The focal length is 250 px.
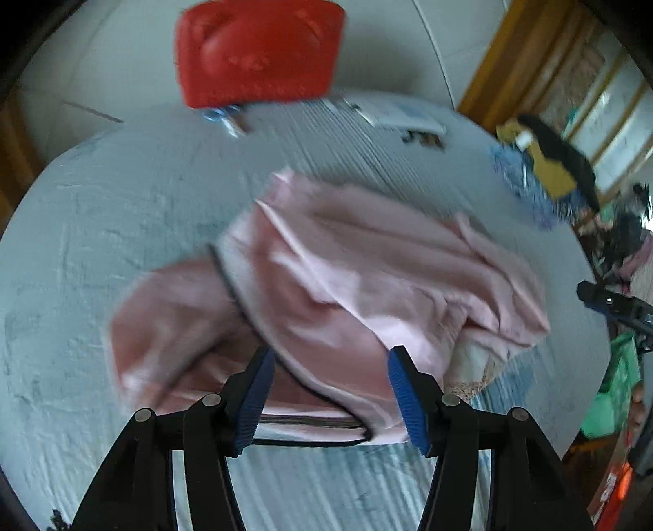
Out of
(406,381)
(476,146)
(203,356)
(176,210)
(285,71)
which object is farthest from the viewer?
(476,146)

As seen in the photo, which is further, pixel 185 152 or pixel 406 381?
pixel 185 152

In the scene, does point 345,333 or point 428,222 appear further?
point 428,222

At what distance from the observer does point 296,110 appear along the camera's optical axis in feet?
1.237

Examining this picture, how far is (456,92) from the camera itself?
0.663 metres

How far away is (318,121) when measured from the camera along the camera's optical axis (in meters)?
0.365

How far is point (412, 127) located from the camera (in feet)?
1.362

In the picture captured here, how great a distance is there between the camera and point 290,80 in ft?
1.169

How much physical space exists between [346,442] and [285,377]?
66 millimetres

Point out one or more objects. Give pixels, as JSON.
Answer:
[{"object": "pink garment", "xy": [367, 286]}]

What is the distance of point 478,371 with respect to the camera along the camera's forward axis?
0.199m

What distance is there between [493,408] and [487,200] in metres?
0.343

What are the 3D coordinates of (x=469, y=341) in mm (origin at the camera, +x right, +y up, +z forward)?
(137, -61, 209)

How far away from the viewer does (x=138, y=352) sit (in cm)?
14.6

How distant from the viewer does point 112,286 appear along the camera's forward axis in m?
0.179

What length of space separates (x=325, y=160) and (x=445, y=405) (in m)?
0.318

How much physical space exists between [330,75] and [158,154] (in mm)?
341

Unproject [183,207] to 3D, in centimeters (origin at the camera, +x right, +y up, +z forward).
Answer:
(-16.4, 8.0, 24.5)
